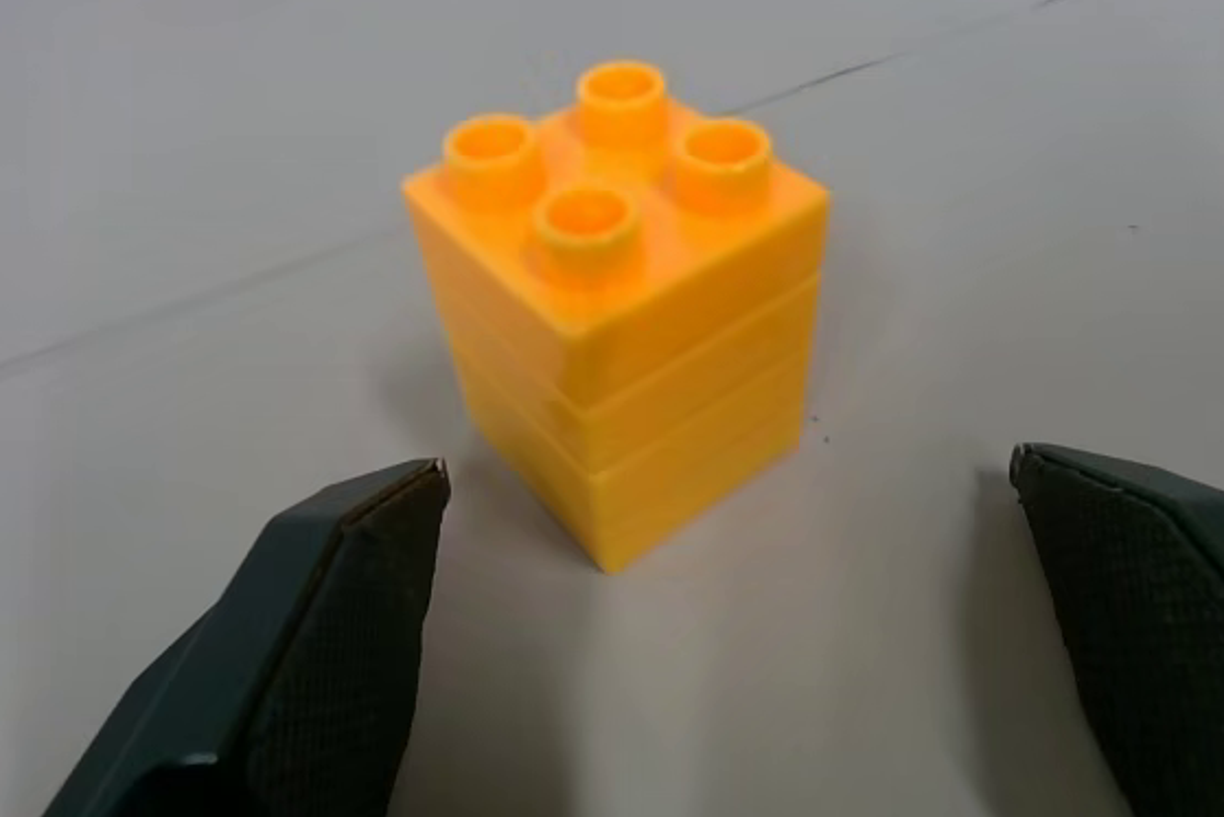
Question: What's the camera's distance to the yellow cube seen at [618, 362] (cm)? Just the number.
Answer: 8.2

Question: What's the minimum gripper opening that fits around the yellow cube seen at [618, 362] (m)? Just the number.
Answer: 0.047

